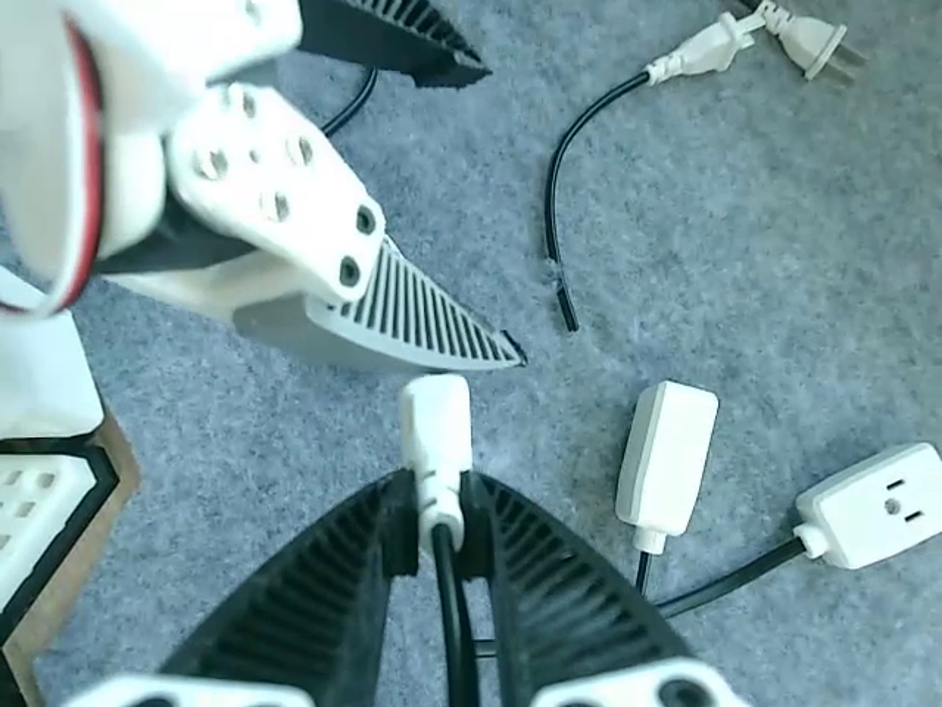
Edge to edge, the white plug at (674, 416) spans 1.0 inches.
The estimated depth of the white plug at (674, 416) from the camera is 8.7 inches.
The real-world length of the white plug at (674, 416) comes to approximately 2.2 inches.
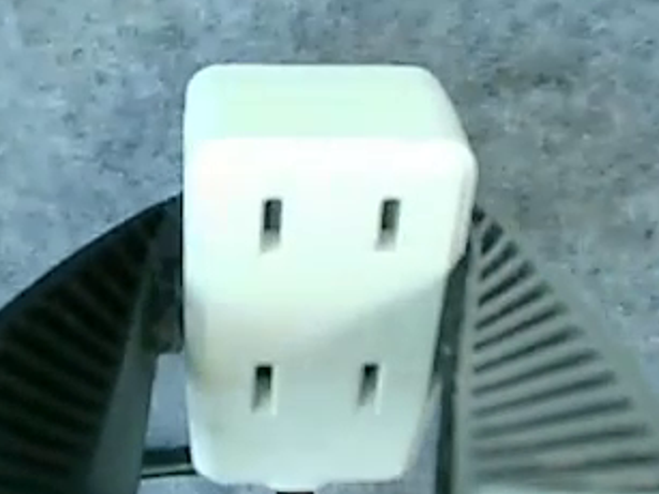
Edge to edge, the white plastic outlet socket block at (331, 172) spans 1.2 inches.
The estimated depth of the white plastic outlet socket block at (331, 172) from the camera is 4.2 inches.
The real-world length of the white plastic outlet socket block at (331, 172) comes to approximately 2.1 inches.
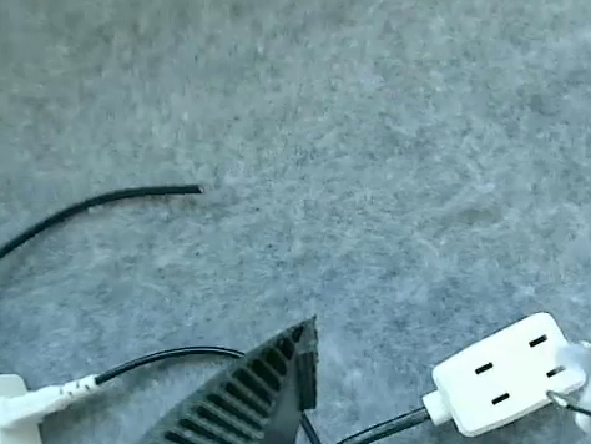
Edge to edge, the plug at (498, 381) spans 1.2 inches.
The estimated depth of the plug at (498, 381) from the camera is 8.2 inches.
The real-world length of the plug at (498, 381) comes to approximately 2.3 inches.
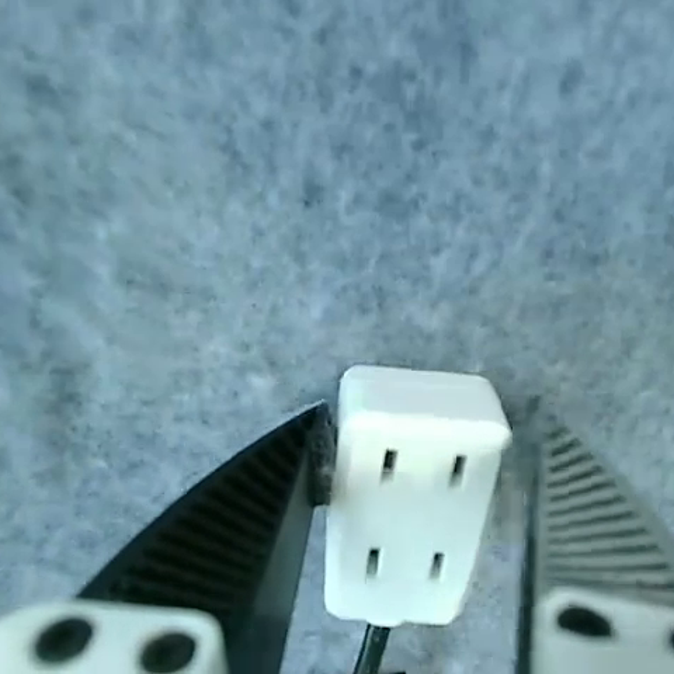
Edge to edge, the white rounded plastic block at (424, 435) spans 1.1 inches.
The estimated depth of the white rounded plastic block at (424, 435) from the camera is 4.2 inches.
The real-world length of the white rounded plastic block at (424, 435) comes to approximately 2.0 inches.
